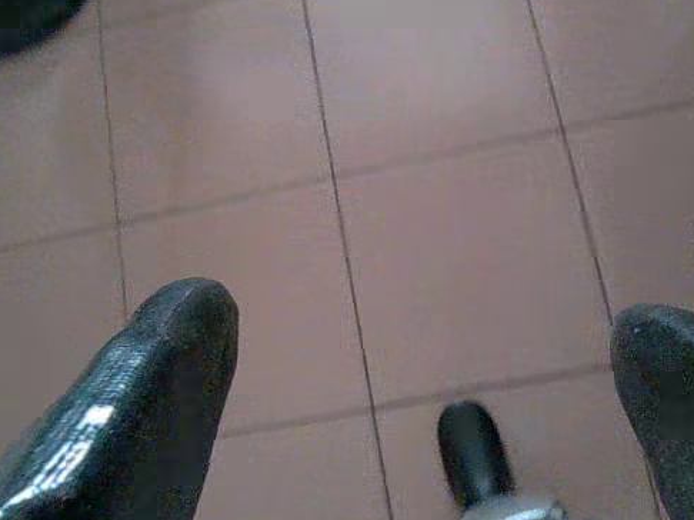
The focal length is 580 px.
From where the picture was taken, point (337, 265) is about 74.1cm away.
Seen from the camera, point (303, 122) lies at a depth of 79.9cm.
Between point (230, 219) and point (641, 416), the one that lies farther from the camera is point (230, 219).
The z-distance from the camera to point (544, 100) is 73.8cm.
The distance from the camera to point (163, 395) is 7.1cm.
